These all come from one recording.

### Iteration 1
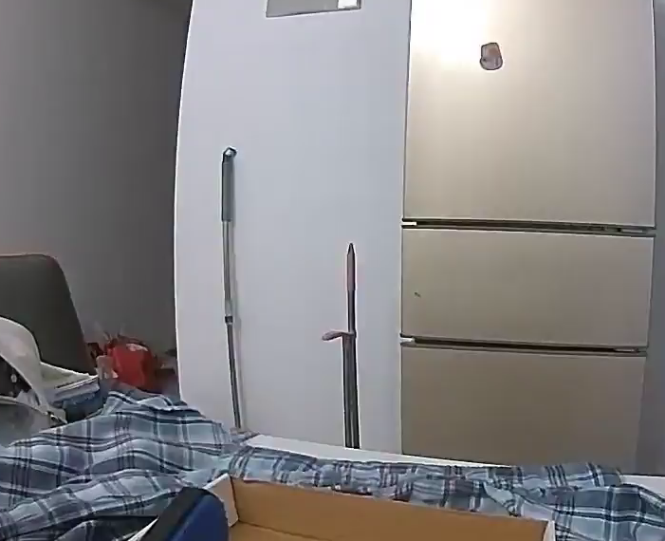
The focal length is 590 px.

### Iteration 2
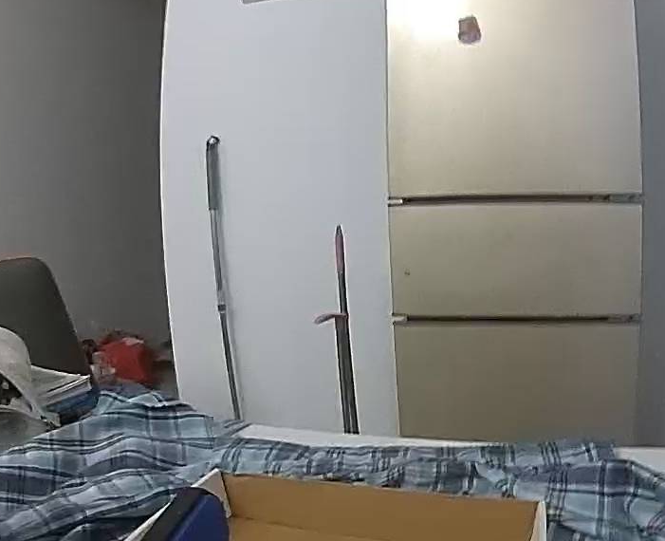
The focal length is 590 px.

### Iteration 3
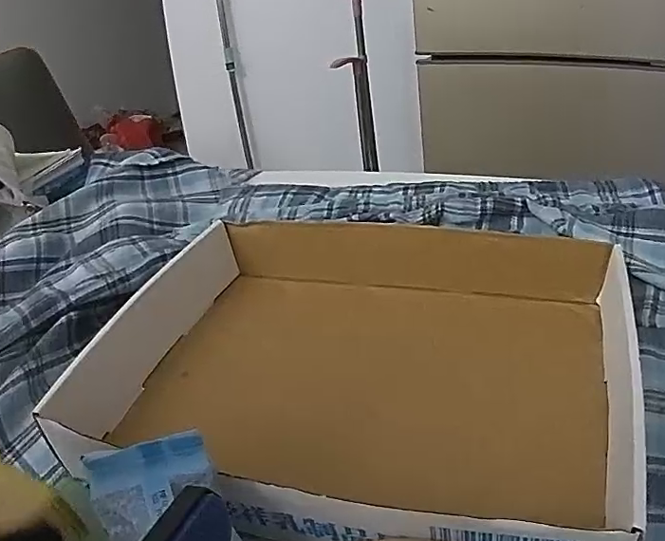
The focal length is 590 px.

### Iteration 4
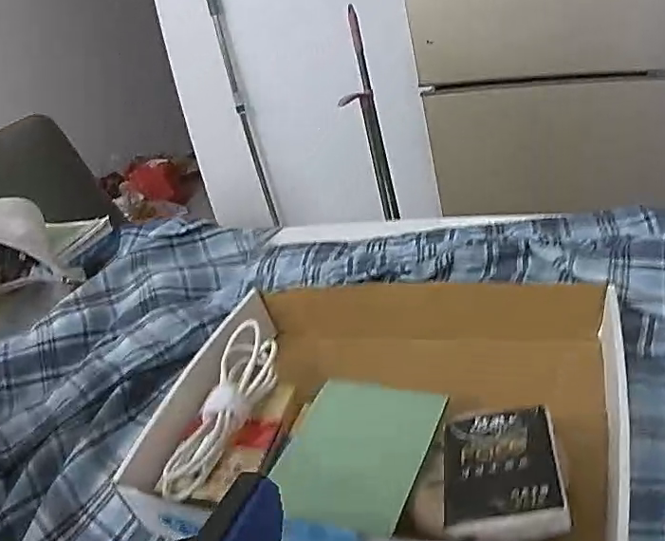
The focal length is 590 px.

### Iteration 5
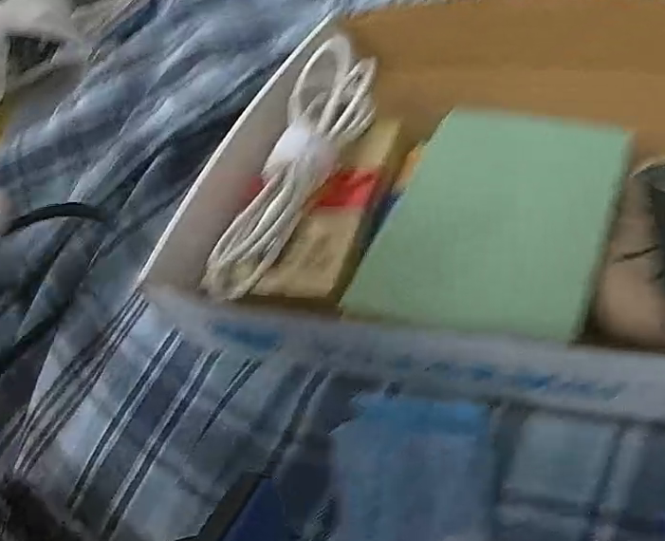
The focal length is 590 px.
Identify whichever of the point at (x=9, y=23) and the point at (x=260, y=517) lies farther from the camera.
The point at (x=9, y=23).
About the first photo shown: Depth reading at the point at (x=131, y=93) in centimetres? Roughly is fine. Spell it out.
Three hundred thirty-seven centimetres.
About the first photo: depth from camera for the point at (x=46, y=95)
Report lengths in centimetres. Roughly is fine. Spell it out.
Two hundred seventy-eight centimetres.
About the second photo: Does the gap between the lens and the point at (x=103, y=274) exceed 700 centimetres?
No.
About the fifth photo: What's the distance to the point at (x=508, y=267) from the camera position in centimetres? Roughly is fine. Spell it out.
Seventeen centimetres.
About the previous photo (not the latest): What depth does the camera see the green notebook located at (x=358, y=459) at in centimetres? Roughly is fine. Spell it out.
Twenty-seven centimetres.
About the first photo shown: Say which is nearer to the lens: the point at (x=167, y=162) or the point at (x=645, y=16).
The point at (x=645, y=16).
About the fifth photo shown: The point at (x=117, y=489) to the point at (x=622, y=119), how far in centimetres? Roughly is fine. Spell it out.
Twenty-six centimetres.
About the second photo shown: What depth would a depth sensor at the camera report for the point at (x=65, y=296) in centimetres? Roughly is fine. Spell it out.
Three hundred two centimetres.
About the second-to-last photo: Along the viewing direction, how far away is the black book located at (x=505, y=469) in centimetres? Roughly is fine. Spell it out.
Twenty-two centimetres.
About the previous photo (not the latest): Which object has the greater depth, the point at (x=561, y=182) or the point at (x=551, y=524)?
The point at (x=561, y=182).
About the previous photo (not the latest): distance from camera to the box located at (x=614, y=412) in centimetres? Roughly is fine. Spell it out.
Twenty-four centimetres.
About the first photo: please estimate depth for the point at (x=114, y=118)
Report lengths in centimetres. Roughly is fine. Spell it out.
Three hundred twenty-five centimetres.
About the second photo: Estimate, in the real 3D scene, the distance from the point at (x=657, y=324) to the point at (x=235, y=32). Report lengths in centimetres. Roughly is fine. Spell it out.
One hundred sixty-three centimetres.
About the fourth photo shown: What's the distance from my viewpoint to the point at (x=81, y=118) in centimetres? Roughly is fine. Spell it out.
Two hundred ninety-two centimetres.
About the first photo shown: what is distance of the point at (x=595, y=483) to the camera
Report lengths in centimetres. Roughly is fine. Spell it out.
Forty-seven centimetres.
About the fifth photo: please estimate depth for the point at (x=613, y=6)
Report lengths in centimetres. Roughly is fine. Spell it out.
Twenty-two centimetres.
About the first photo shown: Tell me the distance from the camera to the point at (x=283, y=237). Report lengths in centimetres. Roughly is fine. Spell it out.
One hundred eighty-six centimetres.
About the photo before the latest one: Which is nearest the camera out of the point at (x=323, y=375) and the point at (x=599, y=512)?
The point at (x=599, y=512).
